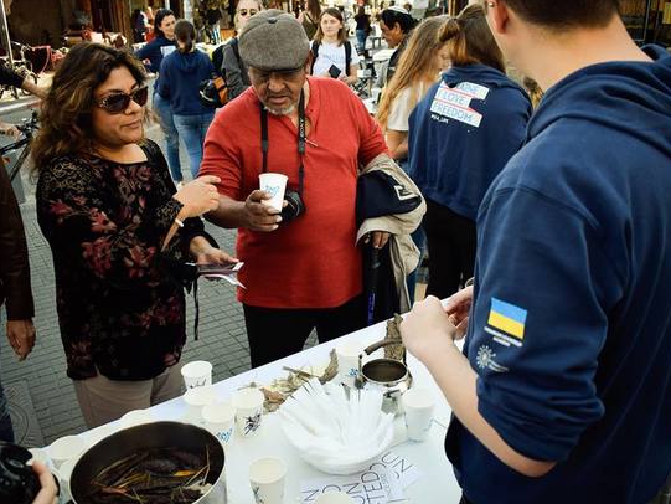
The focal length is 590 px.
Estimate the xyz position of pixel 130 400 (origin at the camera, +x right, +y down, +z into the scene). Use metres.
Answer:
(-0.76, 0.55, 2.16)

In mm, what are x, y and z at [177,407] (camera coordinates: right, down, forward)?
(-510, 503, 1895)

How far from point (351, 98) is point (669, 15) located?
9.71 metres

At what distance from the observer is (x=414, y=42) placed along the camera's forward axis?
12.9ft

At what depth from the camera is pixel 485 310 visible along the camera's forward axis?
875 mm

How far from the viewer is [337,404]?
5.43 ft

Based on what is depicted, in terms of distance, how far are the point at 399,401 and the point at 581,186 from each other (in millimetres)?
1082

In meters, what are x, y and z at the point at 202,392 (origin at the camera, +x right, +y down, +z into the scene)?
(-0.41, 0.43, 1.80)

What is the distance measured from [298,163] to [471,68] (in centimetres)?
125

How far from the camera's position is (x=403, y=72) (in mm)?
3999

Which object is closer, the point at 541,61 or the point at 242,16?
the point at 541,61

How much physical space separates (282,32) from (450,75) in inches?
47.7

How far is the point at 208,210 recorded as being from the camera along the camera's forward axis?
7.23 feet

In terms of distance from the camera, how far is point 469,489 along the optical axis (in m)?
1.15

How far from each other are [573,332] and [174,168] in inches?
275

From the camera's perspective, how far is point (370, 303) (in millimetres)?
2641

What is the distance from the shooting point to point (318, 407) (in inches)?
65.5

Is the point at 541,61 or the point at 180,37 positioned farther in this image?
the point at 180,37

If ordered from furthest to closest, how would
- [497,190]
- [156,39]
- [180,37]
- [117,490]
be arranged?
[156,39], [180,37], [117,490], [497,190]

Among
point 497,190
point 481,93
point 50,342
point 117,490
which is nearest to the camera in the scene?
point 497,190

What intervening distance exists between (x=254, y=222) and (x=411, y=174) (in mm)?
1574

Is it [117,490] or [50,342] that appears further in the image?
[50,342]

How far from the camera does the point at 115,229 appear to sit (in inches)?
76.9
